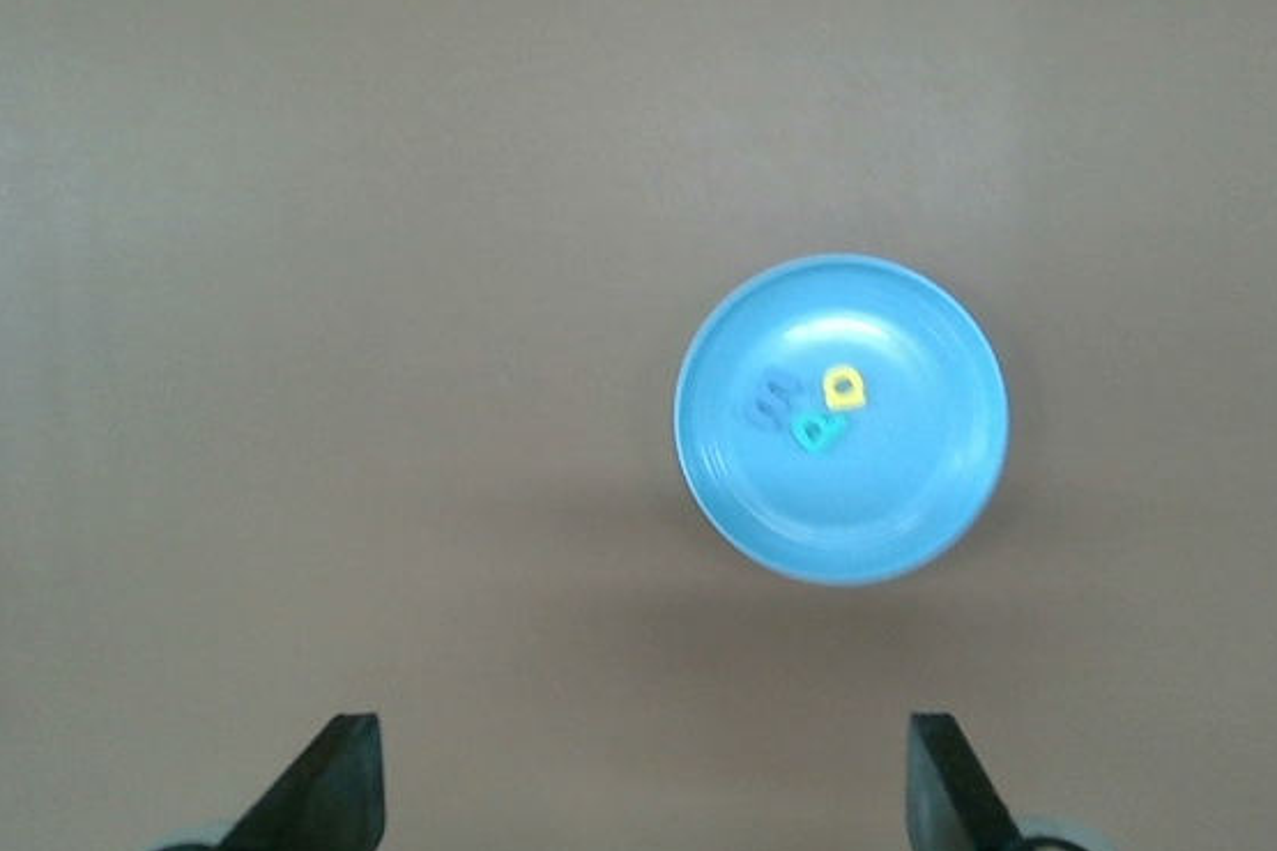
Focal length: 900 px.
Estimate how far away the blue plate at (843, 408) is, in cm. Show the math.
Physical size: about 19.6 cm
Edges: (675, 419), (1006, 419)
Apparent size = 1006 - 675 = 331 px
Distance from the camera = focal length * physical size / apparent size = 900 * 19.6 / 331 = 53.3 cm
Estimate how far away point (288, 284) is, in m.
0.591
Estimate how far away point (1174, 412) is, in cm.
53.1
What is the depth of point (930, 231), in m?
0.537
